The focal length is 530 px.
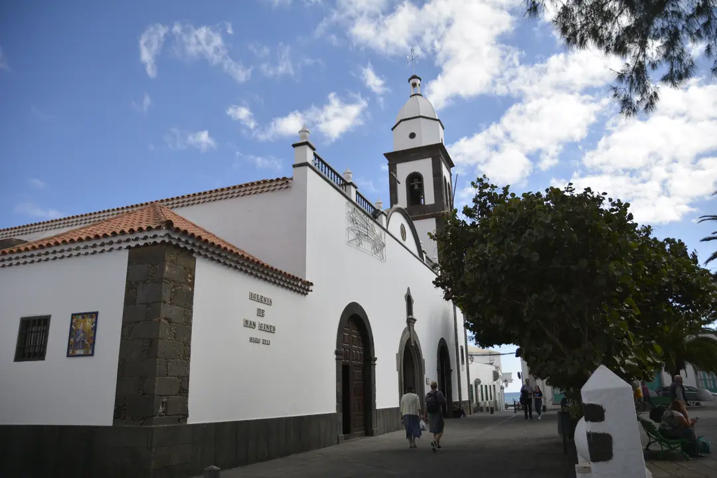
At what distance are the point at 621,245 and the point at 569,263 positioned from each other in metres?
0.77

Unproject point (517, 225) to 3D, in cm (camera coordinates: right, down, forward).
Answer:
(255, -22, 842)

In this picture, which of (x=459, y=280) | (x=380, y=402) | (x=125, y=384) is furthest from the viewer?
(x=380, y=402)

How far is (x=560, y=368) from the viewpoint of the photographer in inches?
312

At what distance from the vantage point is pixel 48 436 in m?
7.86

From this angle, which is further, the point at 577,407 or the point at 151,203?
the point at 151,203

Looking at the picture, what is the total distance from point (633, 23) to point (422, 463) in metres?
7.76

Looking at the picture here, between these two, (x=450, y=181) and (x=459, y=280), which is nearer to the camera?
(x=459, y=280)

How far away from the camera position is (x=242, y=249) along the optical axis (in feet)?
40.8

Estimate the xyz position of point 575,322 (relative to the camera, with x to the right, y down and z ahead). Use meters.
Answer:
(3.25, 1.25, 7.86)

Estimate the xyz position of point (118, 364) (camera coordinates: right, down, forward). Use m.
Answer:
(-3.51, 1.84, 7.70)

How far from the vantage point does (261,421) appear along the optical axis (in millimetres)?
9570

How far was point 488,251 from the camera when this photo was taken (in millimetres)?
8453

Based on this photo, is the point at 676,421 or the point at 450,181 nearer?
the point at 676,421

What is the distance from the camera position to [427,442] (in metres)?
13.2

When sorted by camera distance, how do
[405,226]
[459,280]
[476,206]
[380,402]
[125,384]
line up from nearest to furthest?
[125,384]
[459,280]
[476,206]
[380,402]
[405,226]

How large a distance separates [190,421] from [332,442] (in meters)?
4.93

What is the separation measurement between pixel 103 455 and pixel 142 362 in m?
1.35

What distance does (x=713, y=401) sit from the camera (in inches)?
1120

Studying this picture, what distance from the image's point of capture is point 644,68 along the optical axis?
7141 mm

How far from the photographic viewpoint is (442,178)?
82.4 ft

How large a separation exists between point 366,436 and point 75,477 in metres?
8.26

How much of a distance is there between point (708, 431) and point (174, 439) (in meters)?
12.2
